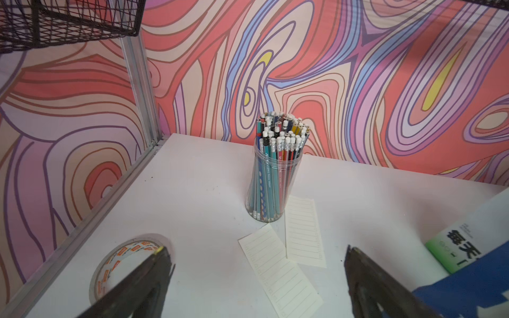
Question: Need the vertical delta between the gripper's pointing axis and the tape roll at (128,264) in tool coordinates. Give it in cm. Digits only. Count down as positive.
Answer: 15.8

Question: Should the hand be moved left or right to match up with the tape roll at (128,264)?
Answer: left

Question: Determine if the end effector, advanced 20 cm along its pointing direction, would still be short of the tape roll at (128,264). Answer yes or no.
Answer: no

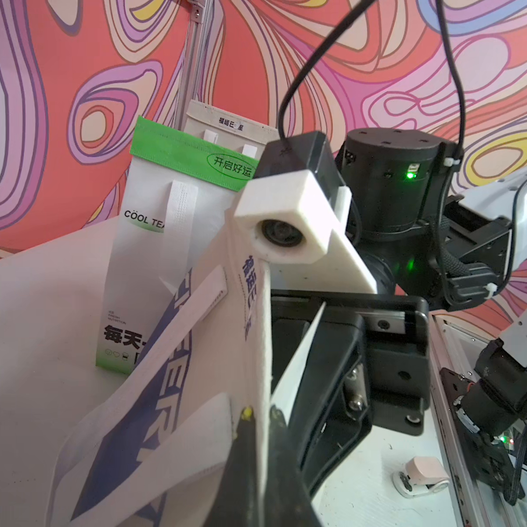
Question: Should the hand be moved left or right to match up with the cream receipt at (296,365)?
Answer: right

Question: Determine if the end effector, advanced 1.6 cm along its pointing direction, would still be short of the cream receipt at (296,365). Answer yes or no.
Answer: yes

